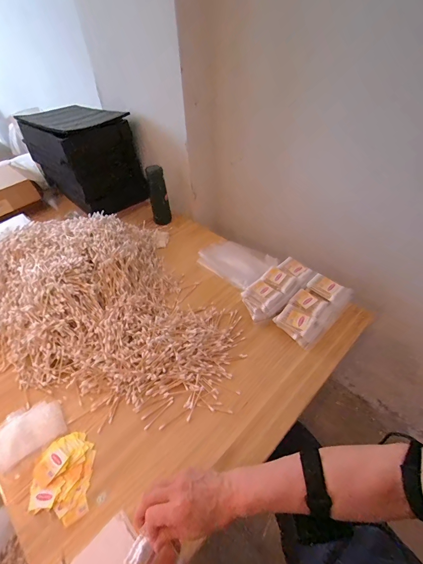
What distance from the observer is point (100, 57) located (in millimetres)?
859

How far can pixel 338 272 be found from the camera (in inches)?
36.00

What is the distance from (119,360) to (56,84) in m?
1.945

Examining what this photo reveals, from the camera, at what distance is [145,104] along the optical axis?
855 millimetres

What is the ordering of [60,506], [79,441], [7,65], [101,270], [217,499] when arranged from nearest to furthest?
[217,499] < [60,506] < [79,441] < [101,270] < [7,65]

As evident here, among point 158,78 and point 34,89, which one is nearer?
point 158,78

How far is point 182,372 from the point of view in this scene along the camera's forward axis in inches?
23.91

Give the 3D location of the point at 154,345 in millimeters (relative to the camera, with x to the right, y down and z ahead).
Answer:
(-118, 133, 621)

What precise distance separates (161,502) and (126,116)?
974 millimetres

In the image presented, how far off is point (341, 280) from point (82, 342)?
75.8 centimetres

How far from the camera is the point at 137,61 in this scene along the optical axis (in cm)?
78.5

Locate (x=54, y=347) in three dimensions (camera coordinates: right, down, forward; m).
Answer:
(-0.336, 0.141, 0.640)

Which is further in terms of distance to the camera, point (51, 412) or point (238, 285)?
point (238, 285)

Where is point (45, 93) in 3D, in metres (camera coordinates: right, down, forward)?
(-1.044, -1.183, 1.877)

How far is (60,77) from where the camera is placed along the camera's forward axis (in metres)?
1.749

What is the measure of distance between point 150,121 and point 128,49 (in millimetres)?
172

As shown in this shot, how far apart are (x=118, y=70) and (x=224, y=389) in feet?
2.948

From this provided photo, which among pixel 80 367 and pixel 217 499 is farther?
pixel 80 367

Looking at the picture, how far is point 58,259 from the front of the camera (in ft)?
2.322

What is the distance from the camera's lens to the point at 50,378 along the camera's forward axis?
0.621m

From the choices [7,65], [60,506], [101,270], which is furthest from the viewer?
[7,65]

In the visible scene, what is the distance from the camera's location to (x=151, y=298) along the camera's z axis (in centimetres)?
73.5

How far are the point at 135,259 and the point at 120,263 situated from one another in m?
0.045
